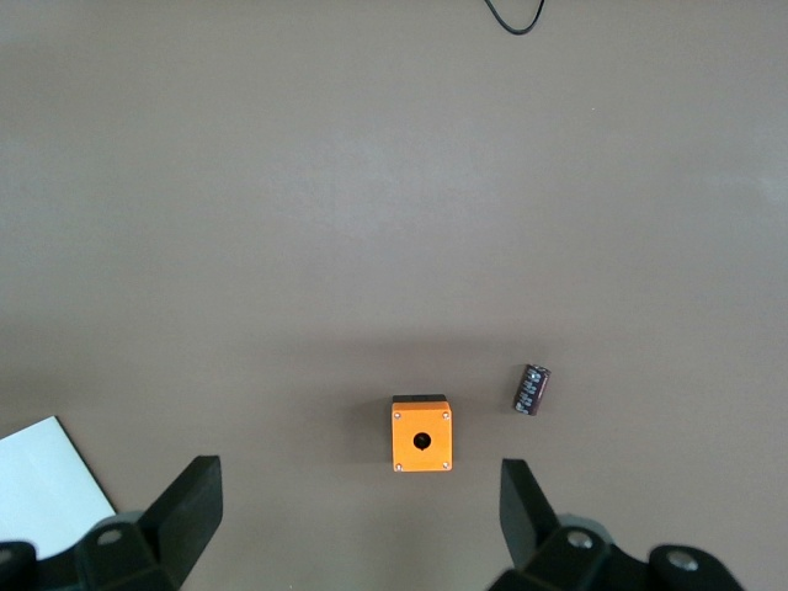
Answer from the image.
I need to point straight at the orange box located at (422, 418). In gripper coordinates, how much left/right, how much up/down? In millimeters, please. right: 46 mm; down: 135 mm
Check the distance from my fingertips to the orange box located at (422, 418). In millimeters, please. 430 mm
